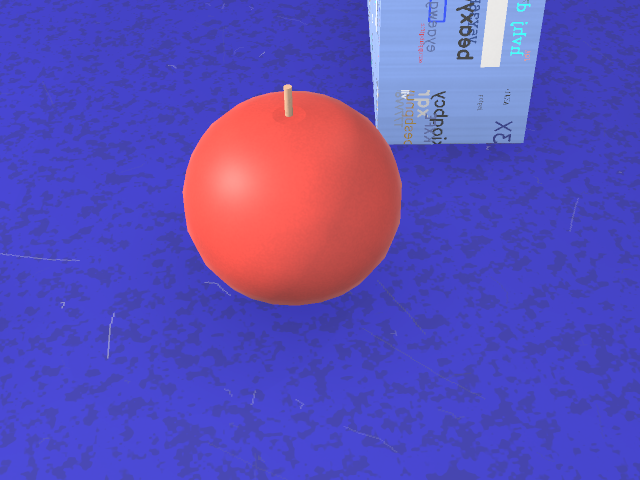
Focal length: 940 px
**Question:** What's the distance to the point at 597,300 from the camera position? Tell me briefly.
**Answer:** Around 32.2 centimetres.

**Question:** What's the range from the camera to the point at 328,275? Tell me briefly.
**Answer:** Looks like 28.9 centimetres.

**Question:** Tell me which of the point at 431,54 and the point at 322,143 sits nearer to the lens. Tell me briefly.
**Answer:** The point at 322,143 is closer to the camera.

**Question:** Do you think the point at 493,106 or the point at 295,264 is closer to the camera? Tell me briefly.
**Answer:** The point at 295,264 sits closer.

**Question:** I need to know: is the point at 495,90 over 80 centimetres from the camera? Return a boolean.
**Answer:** False

